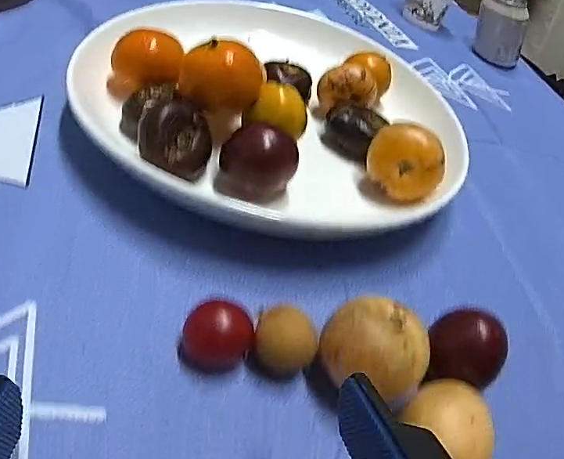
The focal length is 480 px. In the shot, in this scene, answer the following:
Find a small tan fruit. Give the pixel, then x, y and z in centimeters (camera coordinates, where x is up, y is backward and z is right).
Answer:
(284,337), at (-4.1, -18.0, 0.2)

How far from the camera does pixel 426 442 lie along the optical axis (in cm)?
9.0

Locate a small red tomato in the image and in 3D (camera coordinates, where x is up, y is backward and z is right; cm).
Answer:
[217,334], at (-3.9, -17.6, -2.3)

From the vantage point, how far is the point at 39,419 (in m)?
0.151

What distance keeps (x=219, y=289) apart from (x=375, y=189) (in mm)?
119

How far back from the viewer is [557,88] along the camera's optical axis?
121.8 cm

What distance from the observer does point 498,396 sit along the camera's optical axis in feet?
0.699

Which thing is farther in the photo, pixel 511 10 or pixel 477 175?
pixel 511 10

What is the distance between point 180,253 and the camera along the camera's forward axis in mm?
224

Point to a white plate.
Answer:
(343,212)

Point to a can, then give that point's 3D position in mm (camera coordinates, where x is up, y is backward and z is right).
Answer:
(501,28), at (244, -518, 282)

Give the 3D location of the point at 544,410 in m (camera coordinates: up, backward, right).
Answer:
(-0.090, -0.213, 0.143)

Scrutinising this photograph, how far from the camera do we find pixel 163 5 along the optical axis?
1.120ft

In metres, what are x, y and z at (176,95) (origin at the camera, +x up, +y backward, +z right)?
(0.074, -0.254, -0.056)

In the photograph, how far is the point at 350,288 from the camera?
9.31 inches

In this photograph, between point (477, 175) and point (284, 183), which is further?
point (477, 175)

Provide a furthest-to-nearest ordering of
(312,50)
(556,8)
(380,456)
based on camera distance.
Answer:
1. (556,8)
2. (312,50)
3. (380,456)

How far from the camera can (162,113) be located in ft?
0.738

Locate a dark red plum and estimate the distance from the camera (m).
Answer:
(468, 345), 0.190 m

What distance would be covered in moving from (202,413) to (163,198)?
11.9 centimetres

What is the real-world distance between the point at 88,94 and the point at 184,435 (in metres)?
0.199

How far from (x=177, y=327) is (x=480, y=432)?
0.133m
